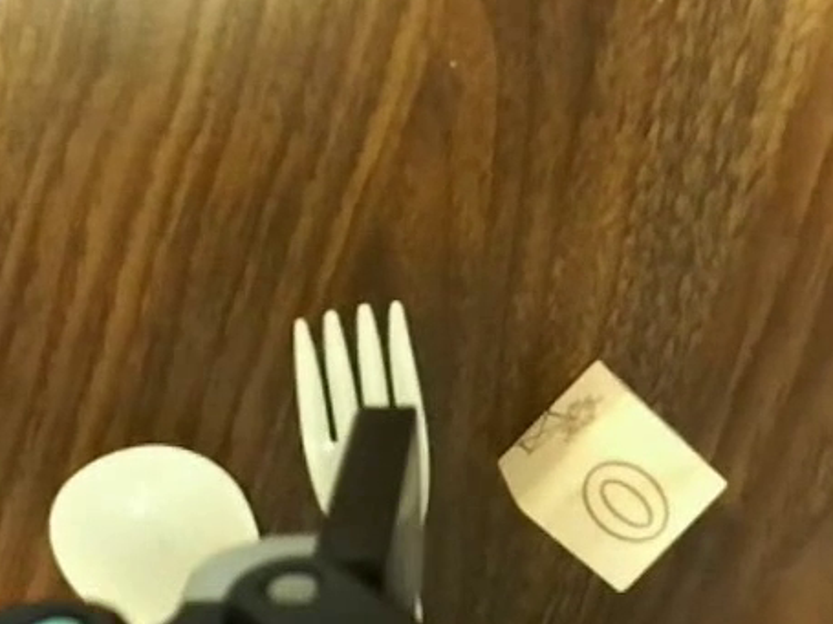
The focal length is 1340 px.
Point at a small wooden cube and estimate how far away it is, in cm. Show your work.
Location: (619, 478)
Edge pixels: (540, 417), (674, 544)
Size in the image = sqrt((674 - 540)^2 + (544 - 417)^2) = 185 px
Actual size: about 3.6 cm
Depth = focal length * actual size / size in the image = 1340 * 3.6 / 185 = 26.1 cm
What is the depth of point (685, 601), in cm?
29.8
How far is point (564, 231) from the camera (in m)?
0.271
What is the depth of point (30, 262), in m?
0.253
